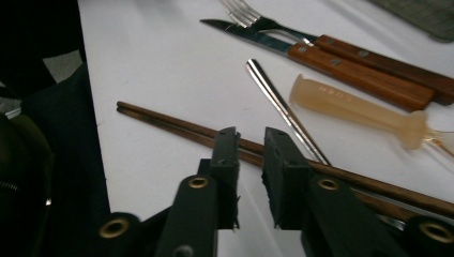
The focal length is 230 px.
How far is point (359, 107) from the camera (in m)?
0.142
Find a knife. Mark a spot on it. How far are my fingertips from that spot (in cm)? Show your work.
Where the fingertips would meet: at (245, 146), depth ≈ 11.2 cm
Knife: at (396, 90), depth ≈ 14.2 cm
Forward = object depth - fingertip depth = 14.2 - 11.2 = 3.0 cm
Right of the fingertips ≈ 9.6 cm
Down from the fingertips ≈ -3.2 cm
Straight-line distance = sqrt(forward^2 + right^2 + down^2) = sqrt(3.0^2 + 9.6^2 + (-3.2)^2) = 10.6 cm
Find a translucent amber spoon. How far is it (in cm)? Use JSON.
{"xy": [314, 95], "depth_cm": 15.0}
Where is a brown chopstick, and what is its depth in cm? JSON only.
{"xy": [190, 131], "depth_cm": 16.3}
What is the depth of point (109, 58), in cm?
22.8
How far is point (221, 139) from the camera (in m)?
0.095
